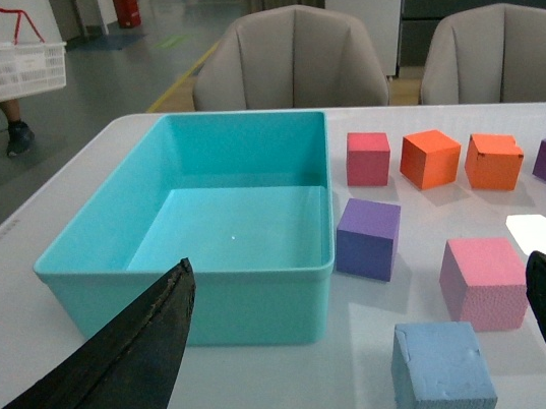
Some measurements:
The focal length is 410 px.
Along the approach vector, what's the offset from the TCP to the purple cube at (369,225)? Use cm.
25

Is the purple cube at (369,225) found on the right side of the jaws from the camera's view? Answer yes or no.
yes

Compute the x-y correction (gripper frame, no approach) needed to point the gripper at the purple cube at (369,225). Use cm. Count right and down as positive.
(5, 19)

